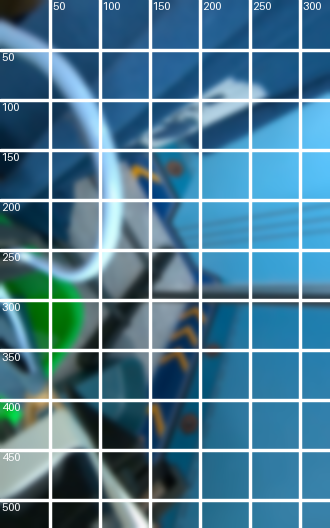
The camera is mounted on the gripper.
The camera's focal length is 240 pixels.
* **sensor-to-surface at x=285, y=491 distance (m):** 0.463
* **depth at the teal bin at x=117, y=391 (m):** 0.580
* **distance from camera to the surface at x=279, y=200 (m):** 0.594
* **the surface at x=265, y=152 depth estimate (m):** 0.529
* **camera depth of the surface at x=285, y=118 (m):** 0.471
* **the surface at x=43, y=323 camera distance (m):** 0.418
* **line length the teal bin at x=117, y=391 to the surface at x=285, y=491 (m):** 0.348
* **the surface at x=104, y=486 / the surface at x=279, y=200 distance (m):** 0.628
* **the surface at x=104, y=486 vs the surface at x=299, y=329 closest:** surface at x=104, y=486
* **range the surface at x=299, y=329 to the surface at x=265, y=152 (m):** 0.471
